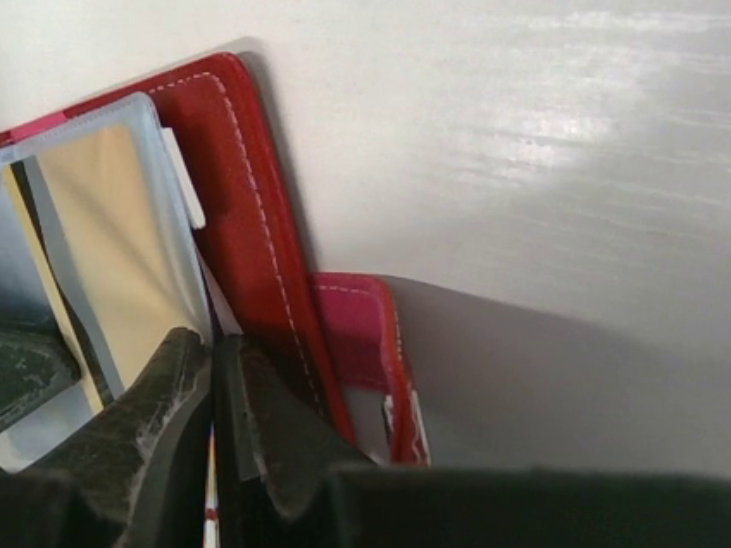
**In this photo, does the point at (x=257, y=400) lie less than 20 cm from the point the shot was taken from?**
yes

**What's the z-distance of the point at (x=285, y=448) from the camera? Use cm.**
8.4 cm

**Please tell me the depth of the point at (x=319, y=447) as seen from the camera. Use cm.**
8.6 cm

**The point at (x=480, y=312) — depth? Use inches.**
4.7 in

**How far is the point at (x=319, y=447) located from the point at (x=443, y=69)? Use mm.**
55 mm

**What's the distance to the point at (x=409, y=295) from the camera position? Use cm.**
12.6 cm

